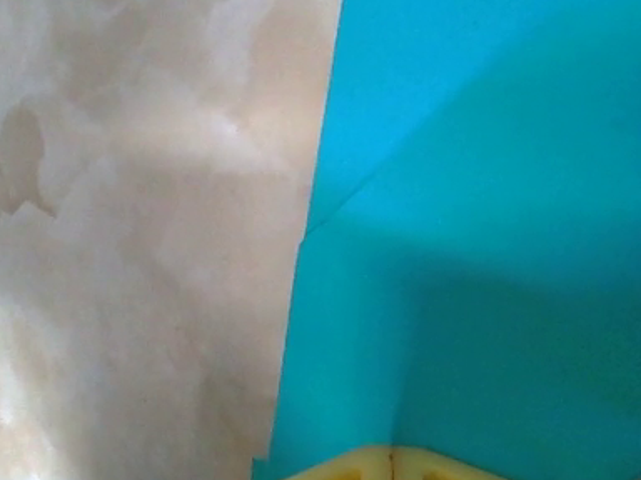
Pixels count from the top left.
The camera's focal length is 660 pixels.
(1) Is it pixel <129, 464> or pixel <306, 95> that's farther from the camera?
Solution: Pixel <129, 464>.
(2) Is it pixel <359, 84> or pixel <558, 95> that's farther from the camera?
Solution: Pixel <359, 84>.
(3) In this picture, how far from the camera is pixel <353, 424>?
Solution: 97 mm.
(4) Tell me the distance from the camera to pixel <246, 29>.
Solution: 105 mm.
(5) How far do you reckon pixel <558, 95> is from pixel <306, 95>?
Solution: 41 mm.
(6) Where along the depth axis is pixel <287, 114>, counting from the camera?
Solution: 101 mm.
